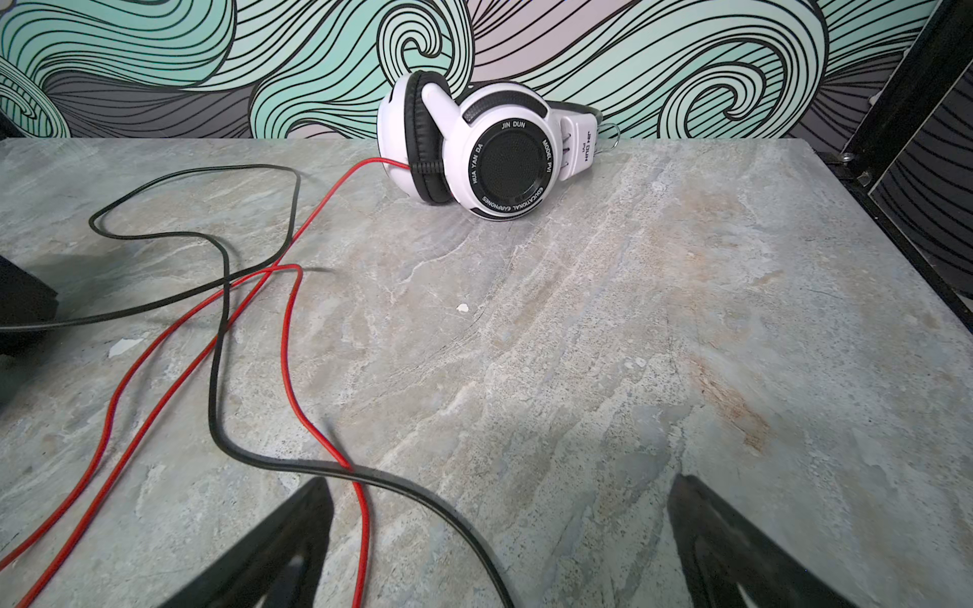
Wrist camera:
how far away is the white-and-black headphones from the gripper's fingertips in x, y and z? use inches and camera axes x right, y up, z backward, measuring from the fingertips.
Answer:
(-0.3, 5.9, -6.0)
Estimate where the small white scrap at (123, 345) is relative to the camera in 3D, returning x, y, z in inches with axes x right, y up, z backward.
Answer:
(-10.8, -1.2, -9.8)
